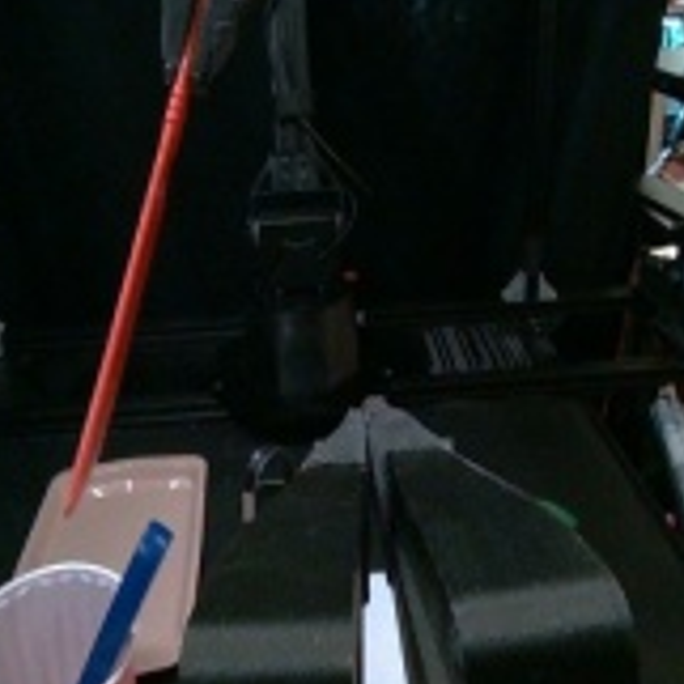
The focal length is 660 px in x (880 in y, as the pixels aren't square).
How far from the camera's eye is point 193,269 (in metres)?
0.961

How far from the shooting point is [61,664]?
39.4 centimetres

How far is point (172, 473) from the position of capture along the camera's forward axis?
2.181 feet

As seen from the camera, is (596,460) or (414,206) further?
(414,206)

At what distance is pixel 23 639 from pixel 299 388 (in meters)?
0.391

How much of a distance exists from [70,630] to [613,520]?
18.15 inches

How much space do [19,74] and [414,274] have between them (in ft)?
1.912

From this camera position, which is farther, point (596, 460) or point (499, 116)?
point (499, 116)

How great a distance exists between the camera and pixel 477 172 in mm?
950

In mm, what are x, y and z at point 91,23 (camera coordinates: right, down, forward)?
(-327, -312, 855)

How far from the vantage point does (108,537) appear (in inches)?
23.60

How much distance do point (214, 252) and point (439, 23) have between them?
396 millimetres

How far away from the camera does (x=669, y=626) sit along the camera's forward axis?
19.66 inches

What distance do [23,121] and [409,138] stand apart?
1.737 ft

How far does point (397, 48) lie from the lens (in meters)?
0.887

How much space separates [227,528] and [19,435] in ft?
0.963

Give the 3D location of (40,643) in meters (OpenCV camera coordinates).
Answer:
(-0.178, 0.134, 0.388)

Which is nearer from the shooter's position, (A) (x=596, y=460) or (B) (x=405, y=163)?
(A) (x=596, y=460)

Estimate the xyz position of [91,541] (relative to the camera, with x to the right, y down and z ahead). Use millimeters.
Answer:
(-228, 136, 597)

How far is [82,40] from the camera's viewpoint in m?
0.861

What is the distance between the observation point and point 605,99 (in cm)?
91.4
